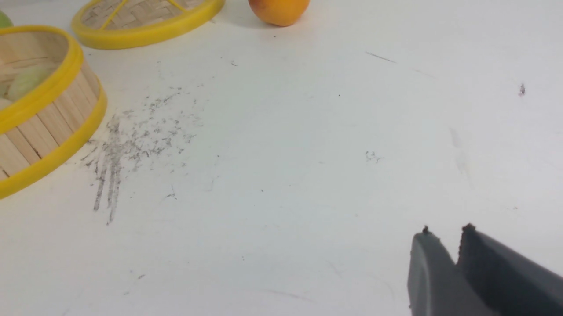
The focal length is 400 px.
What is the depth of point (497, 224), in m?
0.260
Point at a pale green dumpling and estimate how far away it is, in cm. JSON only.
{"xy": [30, 78], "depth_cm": 39.7}
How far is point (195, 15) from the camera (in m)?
0.541
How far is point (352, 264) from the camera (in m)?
0.254
